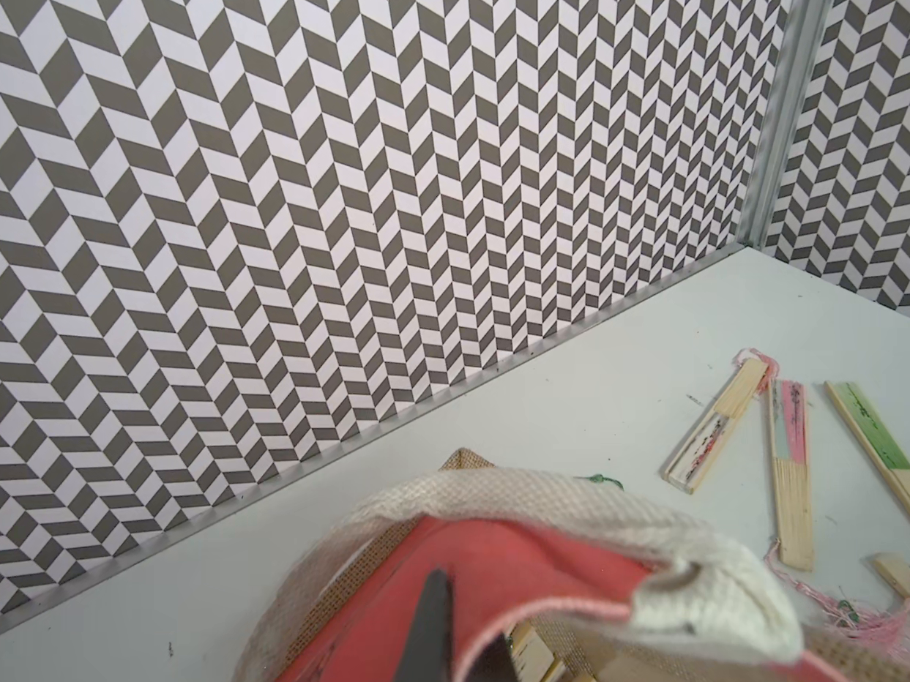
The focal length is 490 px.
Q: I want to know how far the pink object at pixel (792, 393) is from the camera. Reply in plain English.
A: Relative to the camera, the pink object at pixel (792, 393) sits at a depth of 0.53 meters.
